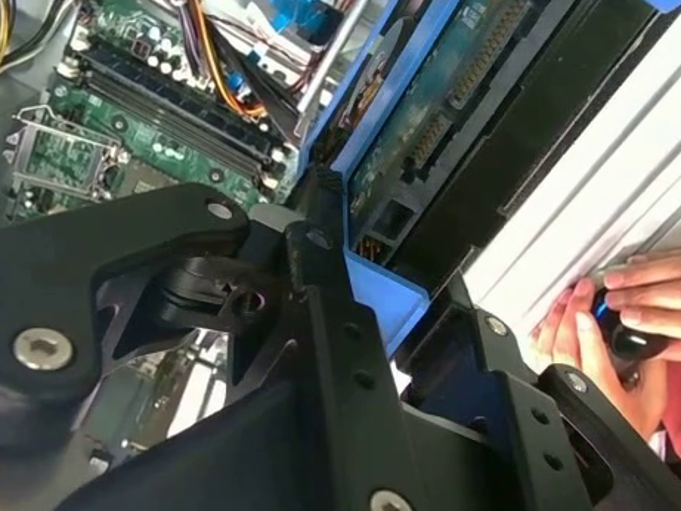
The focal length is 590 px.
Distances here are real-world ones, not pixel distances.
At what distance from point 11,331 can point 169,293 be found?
38 millimetres

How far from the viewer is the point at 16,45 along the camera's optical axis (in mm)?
387

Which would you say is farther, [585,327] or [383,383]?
[585,327]

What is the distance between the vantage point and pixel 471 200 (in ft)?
0.409

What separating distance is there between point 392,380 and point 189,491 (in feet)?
0.105

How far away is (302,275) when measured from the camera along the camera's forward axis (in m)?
0.105

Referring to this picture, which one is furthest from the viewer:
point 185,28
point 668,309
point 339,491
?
point 668,309

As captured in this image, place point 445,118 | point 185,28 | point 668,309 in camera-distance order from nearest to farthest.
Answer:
point 445,118 → point 185,28 → point 668,309

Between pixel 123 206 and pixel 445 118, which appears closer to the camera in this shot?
pixel 123 206

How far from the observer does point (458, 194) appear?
12.5 centimetres

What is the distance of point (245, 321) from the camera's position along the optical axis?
0.107 metres

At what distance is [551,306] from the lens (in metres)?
0.489

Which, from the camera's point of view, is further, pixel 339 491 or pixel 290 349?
pixel 290 349

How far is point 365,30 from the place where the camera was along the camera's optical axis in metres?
0.251

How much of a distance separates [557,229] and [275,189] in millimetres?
220

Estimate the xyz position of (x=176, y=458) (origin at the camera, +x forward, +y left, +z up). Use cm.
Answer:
(6.5, 1.8, -2.3)

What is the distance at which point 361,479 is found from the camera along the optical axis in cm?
6.4

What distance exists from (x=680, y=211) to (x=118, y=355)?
46.1 centimetres

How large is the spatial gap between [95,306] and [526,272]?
0.443 metres

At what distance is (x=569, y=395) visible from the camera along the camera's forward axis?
0.113 metres

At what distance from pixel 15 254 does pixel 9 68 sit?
39.8 cm

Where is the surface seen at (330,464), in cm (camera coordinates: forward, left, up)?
(6.5, 0.1, -2.3)

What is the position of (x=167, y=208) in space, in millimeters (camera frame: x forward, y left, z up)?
(101, 30, 8)
